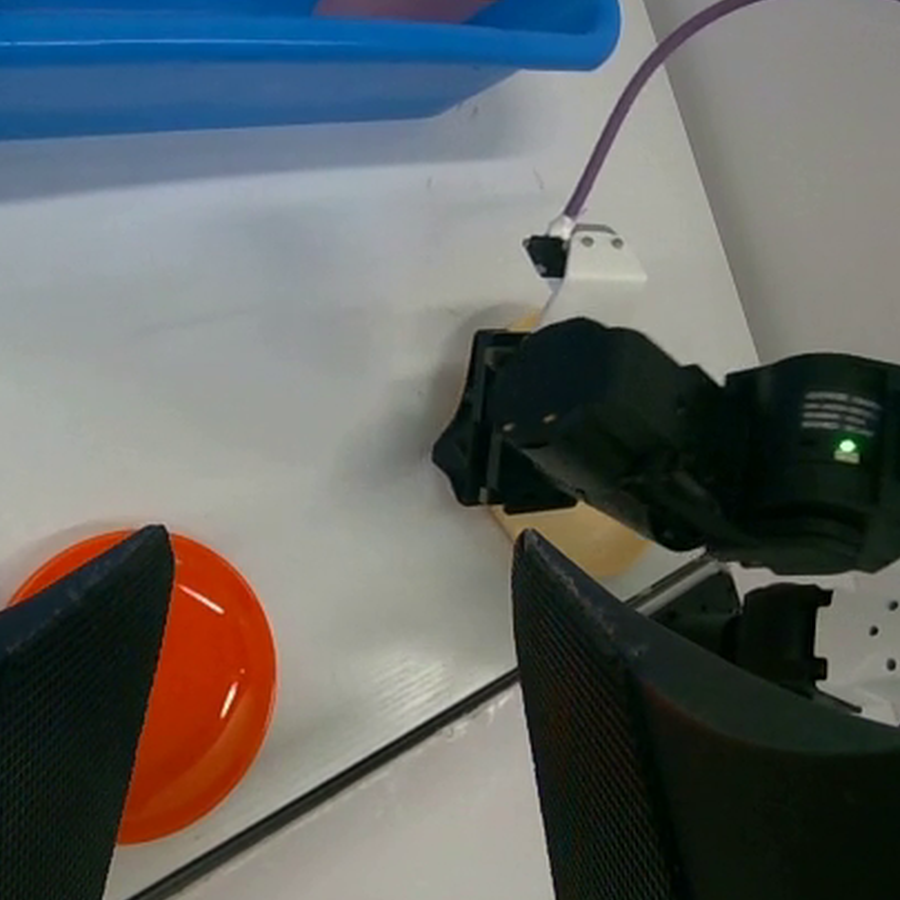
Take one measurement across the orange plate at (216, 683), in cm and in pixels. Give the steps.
Real size ≈ 13.0 cm
Edges: (186, 825), (232, 567)
Apparent size = √((232 - 186)² + (825 - 567)²) = 262 px
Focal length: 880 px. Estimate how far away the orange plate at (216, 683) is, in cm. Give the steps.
Distance = focal length × real size / apparent size = 880 × 13.0 / 262 = 43.7 cm
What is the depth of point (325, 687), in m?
0.51
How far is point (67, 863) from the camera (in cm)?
10.1
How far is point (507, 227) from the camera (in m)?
0.67
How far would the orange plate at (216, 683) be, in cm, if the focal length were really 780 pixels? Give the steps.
Distance = focal length × real size / apparent size = 780 × 13.0 / 262 = 38.7 cm
